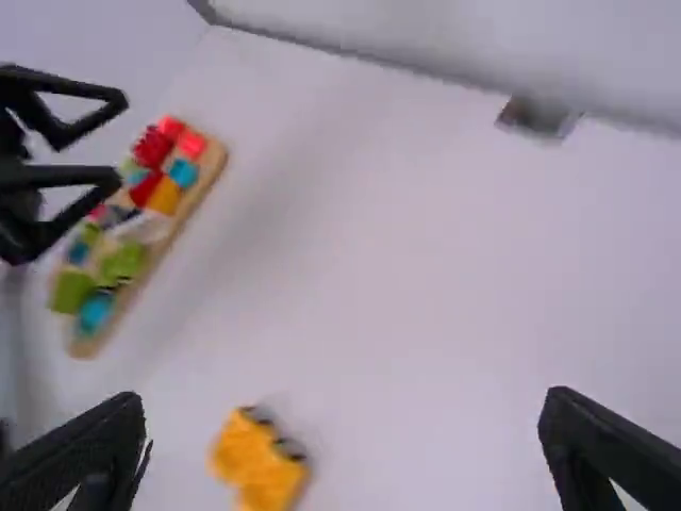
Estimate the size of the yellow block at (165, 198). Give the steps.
Actual span: about 4.8 cm
Opposite edges: (158, 211), (175, 183)
Apparent span = sqrt((175 - 158)^2 + (211 - 183)^2) = 33 px
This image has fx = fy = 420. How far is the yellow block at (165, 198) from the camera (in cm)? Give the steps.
Distance from the camera = focal length * actual span / apparent span = 420 * 4.8 / 33 = 61.1 cm
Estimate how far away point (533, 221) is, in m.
0.319
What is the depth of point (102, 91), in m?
0.309
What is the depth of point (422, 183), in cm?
39.2
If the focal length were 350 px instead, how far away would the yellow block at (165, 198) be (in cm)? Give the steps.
Distance from the camera = focal length * actual span / apparent span = 350 * 4.8 / 33 = 50.9 cm
